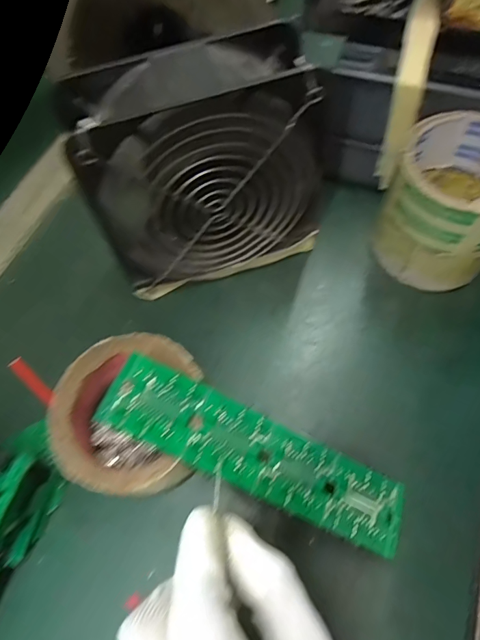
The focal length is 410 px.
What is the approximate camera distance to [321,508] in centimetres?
22.6

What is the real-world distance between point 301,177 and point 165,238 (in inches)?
3.95

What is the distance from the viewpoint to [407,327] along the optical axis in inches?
11.94

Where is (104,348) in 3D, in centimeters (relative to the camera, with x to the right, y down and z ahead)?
(-8.3, 1.7, 25.0)

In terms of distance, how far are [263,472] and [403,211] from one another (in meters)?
0.189

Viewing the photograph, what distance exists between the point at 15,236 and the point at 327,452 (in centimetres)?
31.1

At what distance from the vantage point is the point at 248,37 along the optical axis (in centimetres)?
23.3

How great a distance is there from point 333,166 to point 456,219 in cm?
14.0

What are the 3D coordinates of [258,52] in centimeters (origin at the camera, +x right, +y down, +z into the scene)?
(1.1, -15.8, 24.0)

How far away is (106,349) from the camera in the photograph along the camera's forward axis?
0.250m

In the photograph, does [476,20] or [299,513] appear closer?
[299,513]

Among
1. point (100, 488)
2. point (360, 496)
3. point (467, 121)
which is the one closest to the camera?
point (100, 488)

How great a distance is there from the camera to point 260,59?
0.241 meters

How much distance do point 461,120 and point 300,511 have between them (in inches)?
10.63

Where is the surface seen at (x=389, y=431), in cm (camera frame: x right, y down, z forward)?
(10.0, 7.5, 27.3)

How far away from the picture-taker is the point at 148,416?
21.4 centimetres

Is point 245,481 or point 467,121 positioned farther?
point 467,121

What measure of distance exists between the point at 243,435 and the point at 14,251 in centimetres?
26.2

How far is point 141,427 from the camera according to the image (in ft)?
0.690

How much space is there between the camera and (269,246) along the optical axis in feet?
1.034

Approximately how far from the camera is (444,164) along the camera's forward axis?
0.303 meters

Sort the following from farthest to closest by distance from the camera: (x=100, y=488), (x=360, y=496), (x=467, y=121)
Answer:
1. (x=467, y=121)
2. (x=360, y=496)
3. (x=100, y=488)
